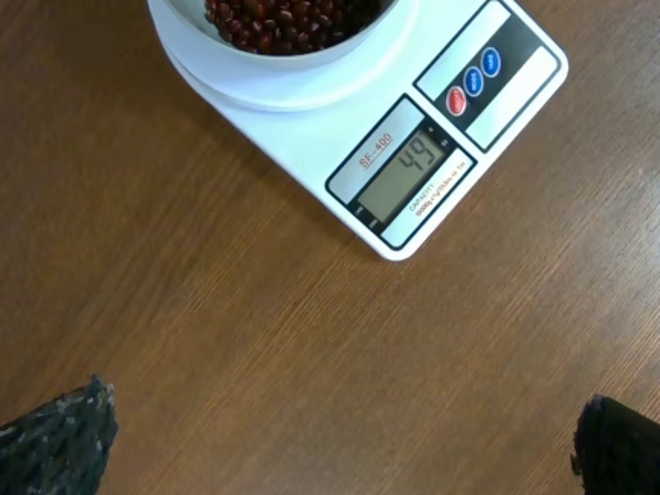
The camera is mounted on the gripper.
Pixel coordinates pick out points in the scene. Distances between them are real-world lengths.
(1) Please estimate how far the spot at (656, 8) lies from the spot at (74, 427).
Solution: 35.4 cm
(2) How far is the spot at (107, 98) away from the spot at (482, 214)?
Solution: 23.0 cm
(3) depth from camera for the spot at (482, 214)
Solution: 28.6 cm
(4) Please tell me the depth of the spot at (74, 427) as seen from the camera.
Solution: 8.4 cm
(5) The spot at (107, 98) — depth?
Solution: 29.7 cm
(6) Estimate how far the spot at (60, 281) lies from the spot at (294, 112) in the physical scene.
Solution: 16.9 cm
